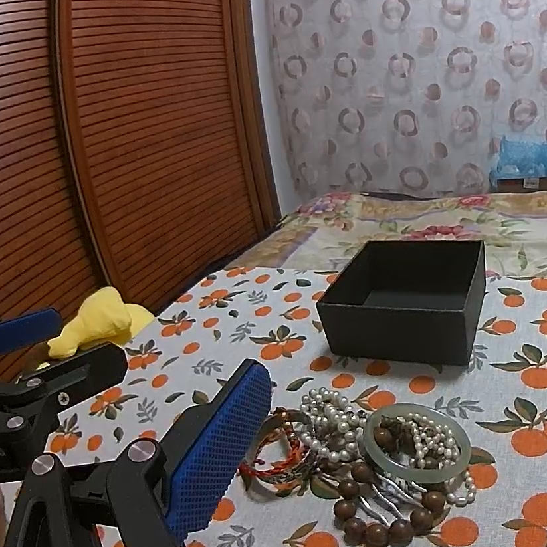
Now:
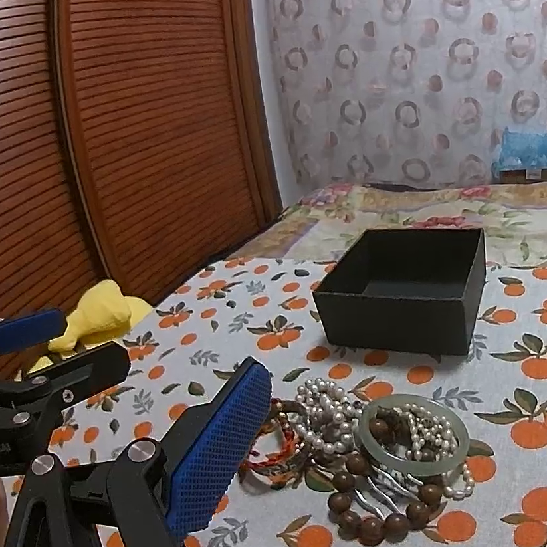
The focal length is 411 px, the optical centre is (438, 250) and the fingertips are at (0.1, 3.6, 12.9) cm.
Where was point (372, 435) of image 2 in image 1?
[376, 444]
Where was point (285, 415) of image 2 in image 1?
[290, 424]
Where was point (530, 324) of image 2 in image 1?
[529, 335]
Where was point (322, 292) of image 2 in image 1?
[324, 303]
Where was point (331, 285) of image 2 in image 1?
[333, 296]
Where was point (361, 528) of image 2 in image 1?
[366, 534]
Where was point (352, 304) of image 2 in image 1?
[354, 315]
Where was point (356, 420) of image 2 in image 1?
[360, 429]
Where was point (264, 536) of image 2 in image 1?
[270, 542]
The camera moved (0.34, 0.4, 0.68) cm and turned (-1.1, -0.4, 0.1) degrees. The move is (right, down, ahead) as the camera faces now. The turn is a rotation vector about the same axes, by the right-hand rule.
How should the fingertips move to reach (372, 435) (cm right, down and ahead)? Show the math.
Same point in image 1: (376, 444)
Lens distortion: too large to triangulate
Estimated depth ≈ 23.2 cm
Right of the camera ≈ -4.1 cm
Down from the camera ≈ 11.4 cm
From the fingertips = (right, down, depth) - fingertips = (-4.1, 11.4, 23.2) - (0.1, 3.6, 12.9) = (-4.2, 7.8, 10.3) cm
Between the fingers? no
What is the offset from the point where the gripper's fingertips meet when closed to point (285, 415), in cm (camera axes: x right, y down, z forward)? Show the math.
Same point in image 1: (290, 424)
Lens distortion: too large to triangulate
Estimated depth ≈ 26.1 cm
Right of the camera ≈ -10.9 cm
Down from the camera ≈ 11.7 cm
From the fingertips = (right, down, depth) - fingertips = (-10.9, 11.7, 26.1) - (0.1, 3.6, 12.9) = (-11.0, 8.1, 13.2) cm
Between the fingers? no
